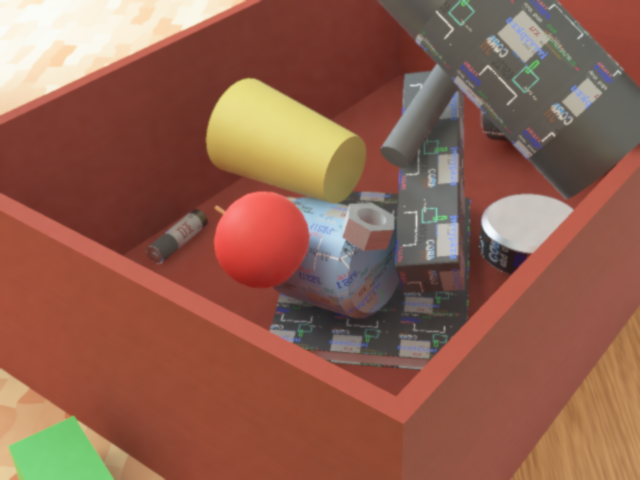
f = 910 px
Operator: What distance is the spot at pixel (186, 31) from the camera at, in centimetres? Reply in plain English.
Robot: About 77.2 cm.
Operator: Depth estimate for the nut at pixel (368, 226), please. Measure in centimetres. Reply in plain English.
Robot: Depth: 61.2 cm.
Operator: So is the battery at pixel (177, 236) further from the camera than 50 cm, would you say? True or false?
Robot: True
Operator: Tell me the distance from the camera to the cup at pixel (283, 143). Measure in centimetres. Reply in plain English.
Robot: It's 67.1 cm away.
Operator: From where this photo was taken, how far away is the box at pixel (432, 203), in centimetres? Reply in plain English.
Robot: Depth: 66.7 cm.
